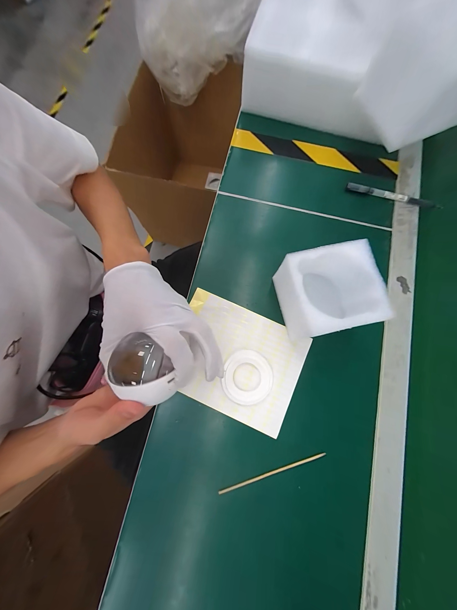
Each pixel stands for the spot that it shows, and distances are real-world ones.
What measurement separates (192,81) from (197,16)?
0.576ft

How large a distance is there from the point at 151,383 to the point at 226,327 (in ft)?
0.473

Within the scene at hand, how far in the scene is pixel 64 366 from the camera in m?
0.368

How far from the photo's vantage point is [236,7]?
68.7 cm

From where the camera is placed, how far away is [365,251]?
24.2cm

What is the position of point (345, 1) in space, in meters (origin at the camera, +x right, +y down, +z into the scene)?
(0.182, -0.474, 0.324)

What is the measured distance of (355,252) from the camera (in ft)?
0.797

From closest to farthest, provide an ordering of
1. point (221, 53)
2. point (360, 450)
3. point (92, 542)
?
point (360, 450) → point (92, 542) → point (221, 53)

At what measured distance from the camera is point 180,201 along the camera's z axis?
2.308 ft

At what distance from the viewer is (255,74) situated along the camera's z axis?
34.9 centimetres

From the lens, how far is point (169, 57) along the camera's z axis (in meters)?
0.771

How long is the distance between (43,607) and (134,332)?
0.834 m

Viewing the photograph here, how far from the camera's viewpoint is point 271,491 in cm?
35.4

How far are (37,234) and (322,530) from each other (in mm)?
542

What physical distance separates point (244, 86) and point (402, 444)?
63.9 cm

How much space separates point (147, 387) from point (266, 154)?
43.0 centimetres

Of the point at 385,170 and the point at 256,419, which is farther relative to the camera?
the point at 385,170

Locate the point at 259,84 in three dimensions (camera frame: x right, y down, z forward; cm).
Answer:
(5.5, -38.7, 36.4)

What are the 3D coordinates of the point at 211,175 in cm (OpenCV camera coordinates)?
(-10.0, -74.7, 120.0)

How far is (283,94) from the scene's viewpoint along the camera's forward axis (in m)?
0.369

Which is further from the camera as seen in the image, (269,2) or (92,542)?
(92,542)

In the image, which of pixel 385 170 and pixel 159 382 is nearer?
pixel 159 382

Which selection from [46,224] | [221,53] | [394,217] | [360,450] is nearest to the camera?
[46,224]
